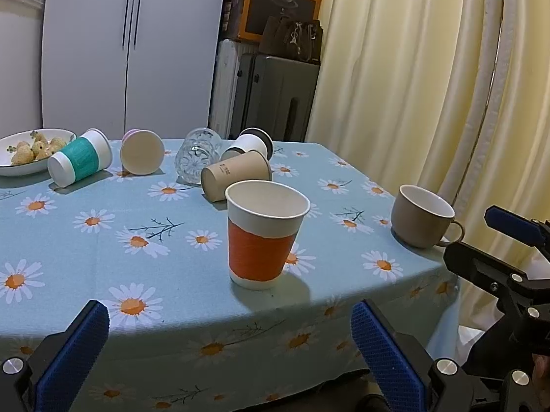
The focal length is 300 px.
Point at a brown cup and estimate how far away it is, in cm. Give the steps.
Location: (248, 166)
Opposite edges: (202, 188), (268, 162)
Span in the image = √((268 - 202)² + (188 - 162)²) = 71 px
Physical span ≈ 10.3 cm
Distance from the camera = focal length × physical span / span in the image = 300 × 10.3 / 71 = 43.5 cm
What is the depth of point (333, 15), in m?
1.126
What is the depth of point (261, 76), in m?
1.245
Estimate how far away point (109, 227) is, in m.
0.352
